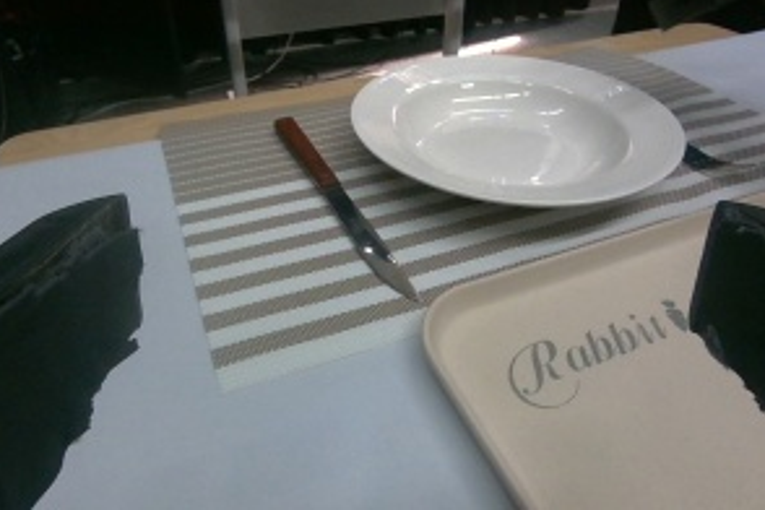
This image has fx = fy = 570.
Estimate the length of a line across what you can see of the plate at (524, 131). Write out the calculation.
Actual size ≈ 20.7 cm
Edges: (351, 115), (683, 146)
Size in the image = √((683 − 351)² + (146 − 115)²) = 333 px
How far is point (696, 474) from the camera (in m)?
0.21
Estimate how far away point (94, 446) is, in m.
0.22
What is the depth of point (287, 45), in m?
2.21
